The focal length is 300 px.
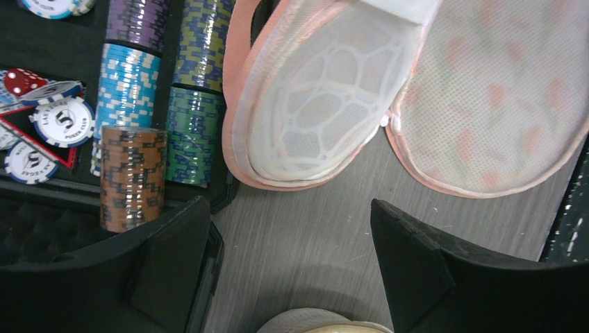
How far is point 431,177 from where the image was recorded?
286 millimetres

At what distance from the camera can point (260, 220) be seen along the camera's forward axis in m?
0.291

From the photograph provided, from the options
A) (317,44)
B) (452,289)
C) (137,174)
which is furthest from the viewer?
(137,174)

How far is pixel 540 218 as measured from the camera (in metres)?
0.293

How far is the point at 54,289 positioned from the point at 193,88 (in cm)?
18.3

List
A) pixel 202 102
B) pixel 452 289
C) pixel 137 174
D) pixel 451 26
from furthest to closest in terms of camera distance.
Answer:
pixel 451 26, pixel 202 102, pixel 137 174, pixel 452 289

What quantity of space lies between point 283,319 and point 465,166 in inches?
8.90

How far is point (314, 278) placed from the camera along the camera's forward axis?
29.8 centimetres

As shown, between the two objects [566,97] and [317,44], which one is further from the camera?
[566,97]

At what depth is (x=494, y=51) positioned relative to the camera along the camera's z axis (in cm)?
27.5

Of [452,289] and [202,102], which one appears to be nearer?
[452,289]

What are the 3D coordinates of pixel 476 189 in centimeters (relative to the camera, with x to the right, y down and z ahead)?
(17.6, 2.0, 28.7)

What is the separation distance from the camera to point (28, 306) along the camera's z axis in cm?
5.1

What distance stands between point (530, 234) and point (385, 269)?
0.859 feet

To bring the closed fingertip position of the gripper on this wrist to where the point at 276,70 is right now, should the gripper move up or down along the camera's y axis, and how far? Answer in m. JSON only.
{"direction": "up", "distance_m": 0.064}

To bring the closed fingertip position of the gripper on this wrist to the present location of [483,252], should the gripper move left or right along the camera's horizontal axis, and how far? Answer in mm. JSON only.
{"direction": "right", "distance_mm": 54}

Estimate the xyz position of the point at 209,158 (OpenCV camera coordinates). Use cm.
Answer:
(-6.4, -0.8, 22.8)

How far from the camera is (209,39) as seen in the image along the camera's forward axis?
20.8 cm

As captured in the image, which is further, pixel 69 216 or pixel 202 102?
pixel 69 216

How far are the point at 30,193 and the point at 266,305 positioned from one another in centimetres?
22.3

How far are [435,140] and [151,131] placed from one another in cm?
23.6

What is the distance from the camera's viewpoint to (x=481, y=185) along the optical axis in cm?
28.7

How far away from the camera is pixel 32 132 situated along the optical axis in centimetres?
21.9

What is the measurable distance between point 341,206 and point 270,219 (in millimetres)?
70

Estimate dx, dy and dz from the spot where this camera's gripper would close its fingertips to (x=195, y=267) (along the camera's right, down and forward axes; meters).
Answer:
(-0.039, 0.024, -0.024)

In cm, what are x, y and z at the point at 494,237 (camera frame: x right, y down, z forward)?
(19.9, 6.9, 29.5)

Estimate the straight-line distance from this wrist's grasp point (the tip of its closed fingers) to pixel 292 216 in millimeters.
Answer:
145
